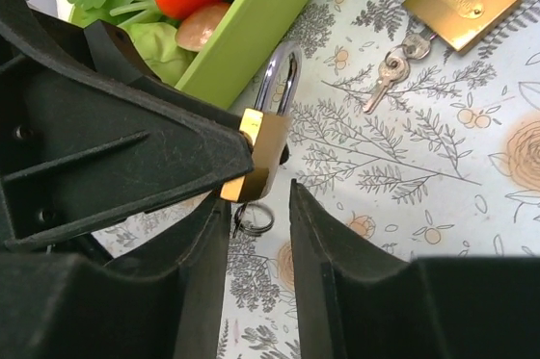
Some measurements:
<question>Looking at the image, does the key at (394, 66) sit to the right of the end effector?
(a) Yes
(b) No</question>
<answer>(a)</answer>
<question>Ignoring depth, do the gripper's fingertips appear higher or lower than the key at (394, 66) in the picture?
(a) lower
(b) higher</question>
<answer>(a)</answer>
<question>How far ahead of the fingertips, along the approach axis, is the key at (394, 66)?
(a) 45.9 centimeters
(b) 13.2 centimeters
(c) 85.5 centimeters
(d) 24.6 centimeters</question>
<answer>(b)</answer>
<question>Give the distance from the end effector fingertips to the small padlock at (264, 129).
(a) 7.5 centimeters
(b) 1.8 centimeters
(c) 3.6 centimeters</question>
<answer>(c)</answer>
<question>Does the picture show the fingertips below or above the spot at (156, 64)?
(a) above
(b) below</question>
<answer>(b)</answer>
